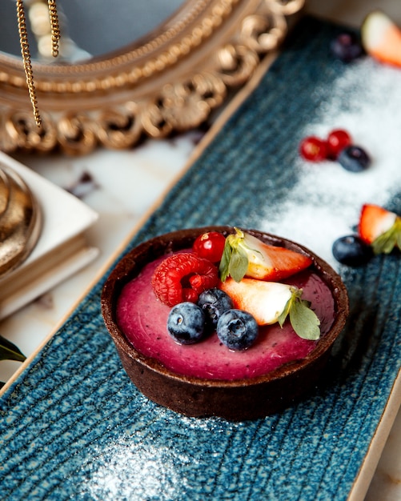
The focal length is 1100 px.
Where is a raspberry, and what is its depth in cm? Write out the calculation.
Pixel: (183, 278)
Opposite edges: (153, 287), (216, 268)
Size in pixels = sqrt((216 - 153)^2 + (287 - 268)^2) = 66 px
True size ≈ 2.3 cm
Distance from the camera = focal length * true size / size in pixels = 1100 * 2.3 / 66 = 38.3 cm
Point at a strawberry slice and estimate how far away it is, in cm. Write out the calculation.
Pixel: (274, 304)
Opposite edges: (222, 282), (319, 324)
Size in pixels = sqrt((319 - 222)^2 + (324 - 282)^2) = 106 px
True size ≈ 3.6 cm
Distance from the camera = focal length * true size / size in pixels = 1100 * 3.6 / 106 = 37.4 cm
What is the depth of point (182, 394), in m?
0.374
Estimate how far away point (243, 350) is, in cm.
37.2
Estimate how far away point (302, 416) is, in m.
0.390
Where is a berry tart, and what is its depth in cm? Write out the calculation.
Pixel: (224, 320)
Opposite edges: (102, 310), (342, 327)
Size in pixels = sqrt((342 - 102)^2 + (327 - 310)^2) = 241 px
True size ≈ 8.3 cm
Distance from the camera = focal length * true size / size in pixels = 1100 * 8.3 / 241 = 37.9 cm
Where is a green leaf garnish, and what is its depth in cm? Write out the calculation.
Pixel: (234, 257)
Opposite edges: (231, 277), (238, 229)
Size in pixels = sqrt((238 - 231)^2 + (277 - 229)^2) = 49 px
True size ≈ 1.7 cm
Distance from the camera = focal length * true size / size in pixels = 1100 * 1.7 / 49 = 38.2 cm
